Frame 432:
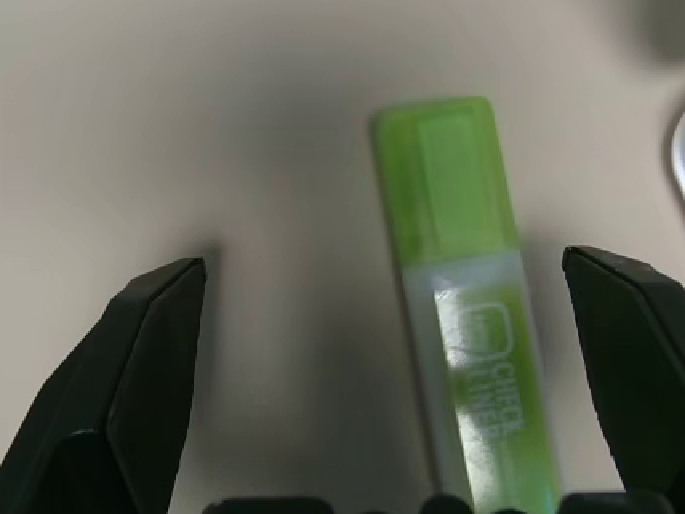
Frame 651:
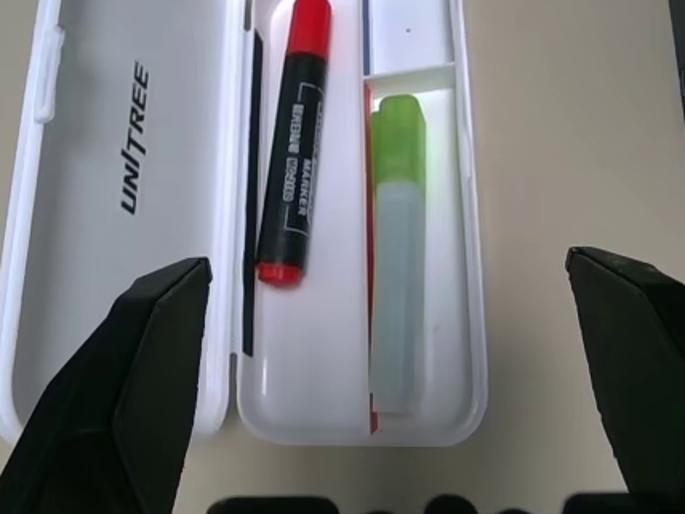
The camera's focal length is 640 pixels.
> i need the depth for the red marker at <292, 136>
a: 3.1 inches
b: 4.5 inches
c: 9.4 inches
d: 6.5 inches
c
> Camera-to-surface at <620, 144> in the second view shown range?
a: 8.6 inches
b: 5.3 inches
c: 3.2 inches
a
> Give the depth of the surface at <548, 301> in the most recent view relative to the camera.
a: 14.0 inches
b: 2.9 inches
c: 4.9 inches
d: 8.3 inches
d
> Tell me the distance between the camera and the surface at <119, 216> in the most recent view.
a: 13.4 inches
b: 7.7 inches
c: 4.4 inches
b
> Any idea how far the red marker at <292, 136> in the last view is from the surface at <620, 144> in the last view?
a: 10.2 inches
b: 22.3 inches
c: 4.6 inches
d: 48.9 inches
c
